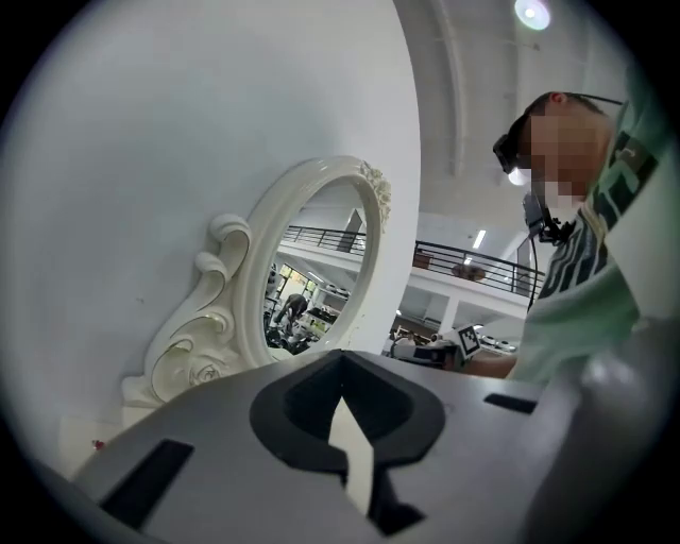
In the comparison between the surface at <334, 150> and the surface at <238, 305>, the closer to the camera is the surface at <238, 305>.
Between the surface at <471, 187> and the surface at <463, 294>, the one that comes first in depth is the surface at <463, 294>.
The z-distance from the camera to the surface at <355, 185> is 18 inches.
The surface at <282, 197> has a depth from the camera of 9 inches.
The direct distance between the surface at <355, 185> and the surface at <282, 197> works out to 11 inches.
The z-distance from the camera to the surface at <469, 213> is 170 inches.
